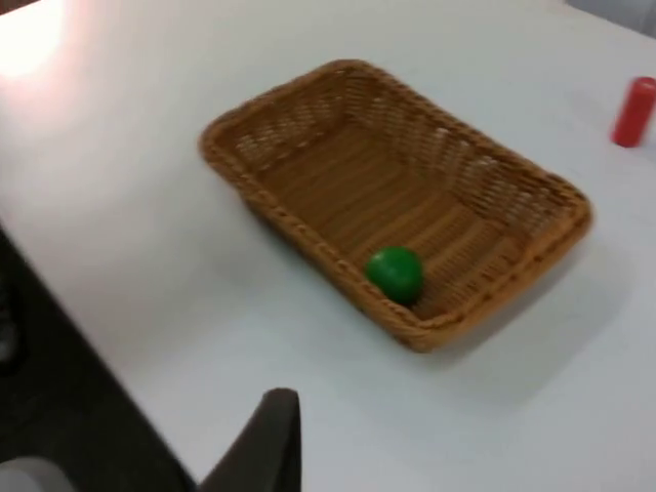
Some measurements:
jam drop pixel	Not found.
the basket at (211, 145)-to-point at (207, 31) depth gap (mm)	245
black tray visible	No.
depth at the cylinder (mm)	562
